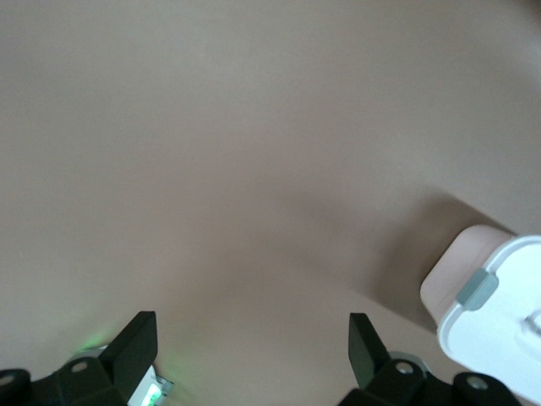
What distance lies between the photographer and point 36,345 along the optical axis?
684mm

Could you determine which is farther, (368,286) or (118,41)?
(368,286)

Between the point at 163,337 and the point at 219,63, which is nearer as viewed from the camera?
the point at 219,63

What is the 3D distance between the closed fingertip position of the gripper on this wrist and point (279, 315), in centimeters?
53.3

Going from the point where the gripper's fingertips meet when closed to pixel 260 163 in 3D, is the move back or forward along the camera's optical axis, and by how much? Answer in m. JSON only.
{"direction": "forward", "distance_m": 0.427}

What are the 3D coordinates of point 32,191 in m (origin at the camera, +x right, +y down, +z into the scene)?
(-0.444, -0.028, 0.599)

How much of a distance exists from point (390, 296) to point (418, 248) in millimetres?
114

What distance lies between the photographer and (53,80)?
550mm

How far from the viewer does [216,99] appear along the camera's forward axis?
1.840 feet

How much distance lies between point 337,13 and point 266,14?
115 mm

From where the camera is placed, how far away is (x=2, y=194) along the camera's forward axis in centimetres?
60.0

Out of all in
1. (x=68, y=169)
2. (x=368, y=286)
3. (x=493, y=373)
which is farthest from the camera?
(x=368, y=286)

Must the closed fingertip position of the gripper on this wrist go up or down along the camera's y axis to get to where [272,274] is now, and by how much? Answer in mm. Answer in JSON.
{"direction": "down", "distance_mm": 72}

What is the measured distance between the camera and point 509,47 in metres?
0.544

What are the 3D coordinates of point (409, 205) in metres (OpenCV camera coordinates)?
(0.256, -0.001, 0.614)

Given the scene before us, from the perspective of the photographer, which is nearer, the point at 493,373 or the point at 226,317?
the point at 493,373

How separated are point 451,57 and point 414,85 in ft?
0.240

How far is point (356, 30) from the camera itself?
53.5 cm

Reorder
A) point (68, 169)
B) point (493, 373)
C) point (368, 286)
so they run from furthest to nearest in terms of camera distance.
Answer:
point (368, 286) > point (68, 169) > point (493, 373)

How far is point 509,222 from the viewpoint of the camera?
0.623 meters

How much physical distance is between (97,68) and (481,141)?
68.0cm

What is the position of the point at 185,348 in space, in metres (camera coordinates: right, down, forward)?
(-0.186, 0.301, 0.690)

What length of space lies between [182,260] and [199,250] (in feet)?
0.137

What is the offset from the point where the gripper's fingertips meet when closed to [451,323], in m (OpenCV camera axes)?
(0.289, 0.120, 0.342)

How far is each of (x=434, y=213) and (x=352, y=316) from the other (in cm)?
54.9

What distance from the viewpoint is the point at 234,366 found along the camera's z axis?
2.306ft

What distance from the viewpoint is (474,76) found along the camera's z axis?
1.822 feet
